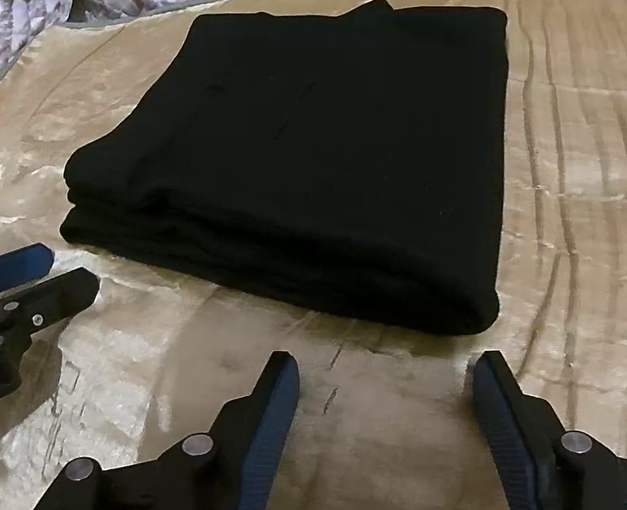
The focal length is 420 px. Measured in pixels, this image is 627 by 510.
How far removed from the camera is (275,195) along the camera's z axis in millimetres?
133

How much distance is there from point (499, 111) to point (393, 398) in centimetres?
11.1

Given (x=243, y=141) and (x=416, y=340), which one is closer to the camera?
(x=416, y=340)

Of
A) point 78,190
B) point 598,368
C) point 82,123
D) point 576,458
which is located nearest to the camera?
point 576,458

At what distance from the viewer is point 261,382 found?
0.104m

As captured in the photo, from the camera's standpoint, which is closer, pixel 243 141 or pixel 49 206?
pixel 243 141

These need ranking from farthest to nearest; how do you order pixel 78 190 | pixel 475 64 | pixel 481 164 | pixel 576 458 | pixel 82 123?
pixel 82 123 → pixel 78 190 → pixel 475 64 → pixel 481 164 → pixel 576 458

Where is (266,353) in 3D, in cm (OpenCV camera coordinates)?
(-1.6, 3.2, 13.4)

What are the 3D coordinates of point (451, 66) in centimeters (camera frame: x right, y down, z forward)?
(5.7, -8.2, 16.3)

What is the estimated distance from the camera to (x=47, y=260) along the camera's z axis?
0.667ft

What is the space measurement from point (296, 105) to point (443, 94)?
0.208 ft

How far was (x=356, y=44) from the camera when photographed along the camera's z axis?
0.650 ft

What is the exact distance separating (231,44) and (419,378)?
214 millimetres

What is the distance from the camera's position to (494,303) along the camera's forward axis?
107 mm

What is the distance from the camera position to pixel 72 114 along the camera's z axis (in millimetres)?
350

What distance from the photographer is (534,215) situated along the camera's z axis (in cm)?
14.3

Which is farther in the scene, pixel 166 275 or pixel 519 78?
pixel 519 78

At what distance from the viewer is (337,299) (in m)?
0.131

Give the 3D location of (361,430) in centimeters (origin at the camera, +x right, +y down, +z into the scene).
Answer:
(1.2, 4.9, 11.1)

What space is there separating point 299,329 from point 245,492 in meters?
0.070

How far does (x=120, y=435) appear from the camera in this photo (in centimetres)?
12.9

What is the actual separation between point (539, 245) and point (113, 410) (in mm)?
167

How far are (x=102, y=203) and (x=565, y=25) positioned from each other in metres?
0.294
